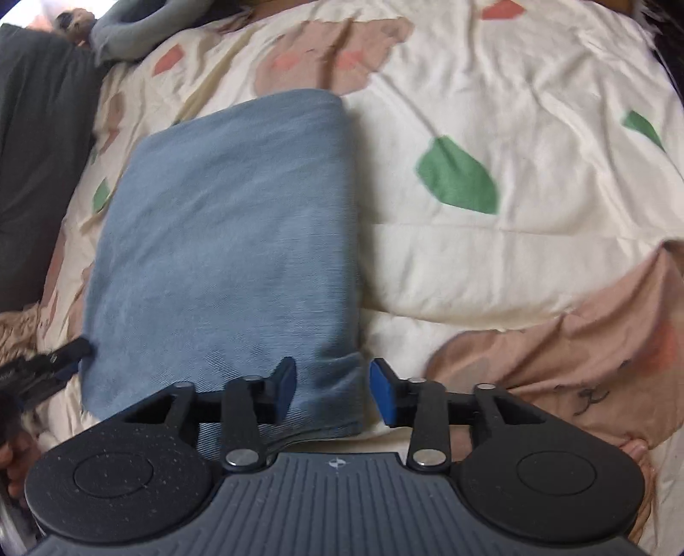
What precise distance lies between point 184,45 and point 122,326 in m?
0.53

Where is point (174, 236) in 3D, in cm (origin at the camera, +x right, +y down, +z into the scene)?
(-13.4, -4.3, 22.8)

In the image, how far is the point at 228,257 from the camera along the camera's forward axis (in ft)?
0.69

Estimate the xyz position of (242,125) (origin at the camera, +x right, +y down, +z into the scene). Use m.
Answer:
(-0.085, -0.141, 0.237)

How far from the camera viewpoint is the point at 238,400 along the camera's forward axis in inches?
3.06

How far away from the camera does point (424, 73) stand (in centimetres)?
25.0

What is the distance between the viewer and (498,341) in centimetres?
16.7

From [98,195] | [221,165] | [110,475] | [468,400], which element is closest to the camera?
[110,475]

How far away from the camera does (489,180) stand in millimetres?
205

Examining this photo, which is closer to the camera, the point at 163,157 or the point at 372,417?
the point at 372,417

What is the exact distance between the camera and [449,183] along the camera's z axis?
215 mm

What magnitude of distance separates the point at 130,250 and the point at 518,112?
1.172 feet

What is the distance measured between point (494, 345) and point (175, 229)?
24.5cm

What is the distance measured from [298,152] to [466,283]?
0.15 metres

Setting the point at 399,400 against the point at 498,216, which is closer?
the point at 399,400

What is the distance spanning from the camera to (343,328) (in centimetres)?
18.4

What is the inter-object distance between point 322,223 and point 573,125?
0.23 metres

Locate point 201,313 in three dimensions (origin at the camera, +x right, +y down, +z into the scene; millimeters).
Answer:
(-96, 16, 205)

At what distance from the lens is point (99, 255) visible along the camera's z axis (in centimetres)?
24.3

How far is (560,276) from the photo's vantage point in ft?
0.54

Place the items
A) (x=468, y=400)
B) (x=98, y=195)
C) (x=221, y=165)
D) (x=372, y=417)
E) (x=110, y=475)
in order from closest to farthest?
(x=110, y=475) < (x=468, y=400) < (x=372, y=417) < (x=221, y=165) < (x=98, y=195)

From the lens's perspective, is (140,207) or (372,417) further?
(140,207)

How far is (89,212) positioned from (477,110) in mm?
574
